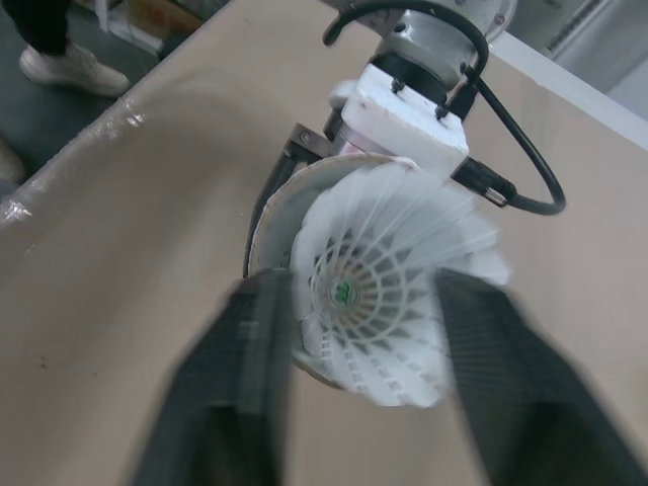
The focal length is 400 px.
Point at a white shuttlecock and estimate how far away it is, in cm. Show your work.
Pixel: (372, 240)
Endpoints: (332, 380), (441, 183)
Apparent size = sqrt((441 - 332)**2 + (380 - 183)**2) = 225 px
Actual size ~ 6.5 cm
Depth = focal length * actual size / apparent size = 400 * 6.5 / 225 = 11.6 cm
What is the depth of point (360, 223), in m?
0.121
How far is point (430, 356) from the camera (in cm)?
11.5
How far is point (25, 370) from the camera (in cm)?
17.8
